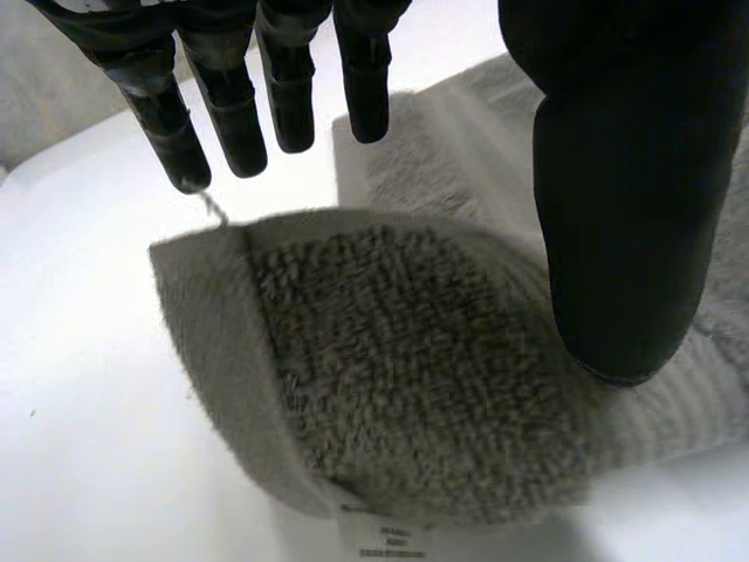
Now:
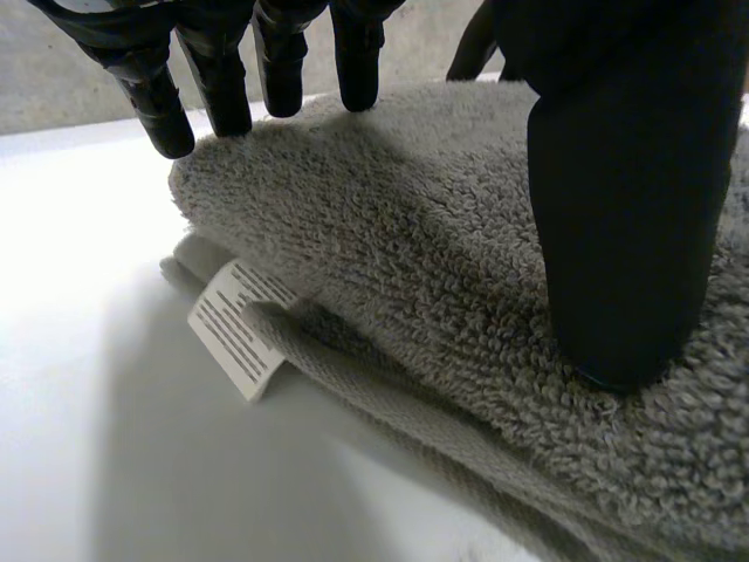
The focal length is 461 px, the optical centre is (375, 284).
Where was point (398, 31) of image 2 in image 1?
out of view
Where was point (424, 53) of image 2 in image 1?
out of view
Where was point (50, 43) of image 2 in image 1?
out of view
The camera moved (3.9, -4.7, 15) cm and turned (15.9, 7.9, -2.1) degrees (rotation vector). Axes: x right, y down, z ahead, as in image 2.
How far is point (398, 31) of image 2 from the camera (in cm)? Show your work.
Same point in image 1: out of view, so can't triangulate
Depth by eye ≈ 65.2 cm
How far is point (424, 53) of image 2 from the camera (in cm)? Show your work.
Same point in image 1: out of view, so can't triangulate
Depth by eye ≈ 68.1 cm
